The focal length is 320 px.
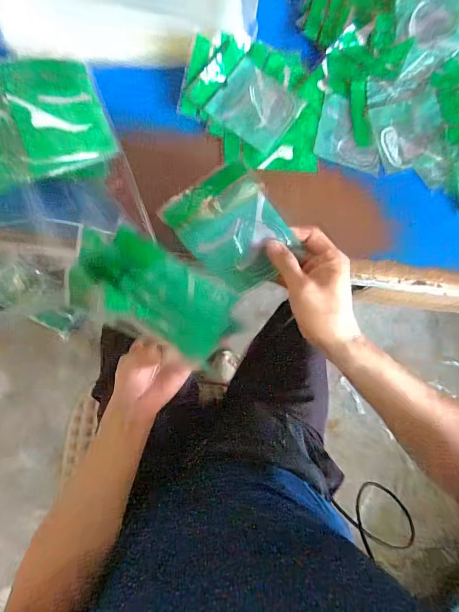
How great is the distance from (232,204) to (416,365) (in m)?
1.16

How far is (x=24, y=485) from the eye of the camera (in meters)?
1.04

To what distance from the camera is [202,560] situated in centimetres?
38.2

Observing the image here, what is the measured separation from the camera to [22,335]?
42.28 inches

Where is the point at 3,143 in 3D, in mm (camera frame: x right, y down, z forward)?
(-257, -185, 368)

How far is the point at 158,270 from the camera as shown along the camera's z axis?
0.29 m

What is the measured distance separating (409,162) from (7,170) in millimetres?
530

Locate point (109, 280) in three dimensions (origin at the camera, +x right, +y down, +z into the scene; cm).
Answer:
(-10.4, -2.2, 28.1)

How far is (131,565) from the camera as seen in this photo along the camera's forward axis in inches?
13.82

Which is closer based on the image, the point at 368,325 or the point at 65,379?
the point at 65,379

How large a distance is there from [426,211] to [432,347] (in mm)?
901

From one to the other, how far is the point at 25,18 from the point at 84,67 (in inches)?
4.61

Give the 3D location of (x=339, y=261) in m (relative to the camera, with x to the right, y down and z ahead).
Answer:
(0.111, -0.045, 0.327)

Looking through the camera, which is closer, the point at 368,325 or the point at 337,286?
the point at 337,286

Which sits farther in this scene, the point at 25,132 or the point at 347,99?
the point at 347,99

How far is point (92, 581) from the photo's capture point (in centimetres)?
32.1

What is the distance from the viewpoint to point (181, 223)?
34.4 cm

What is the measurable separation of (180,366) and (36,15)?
510mm

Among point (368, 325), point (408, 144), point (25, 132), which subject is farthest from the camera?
point (368, 325)

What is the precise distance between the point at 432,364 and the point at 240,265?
1132 millimetres

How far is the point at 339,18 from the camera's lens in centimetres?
49.1

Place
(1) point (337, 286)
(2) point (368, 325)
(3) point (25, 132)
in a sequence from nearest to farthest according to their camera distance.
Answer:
1. (1) point (337, 286)
2. (3) point (25, 132)
3. (2) point (368, 325)

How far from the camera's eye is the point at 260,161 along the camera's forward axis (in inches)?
17.41
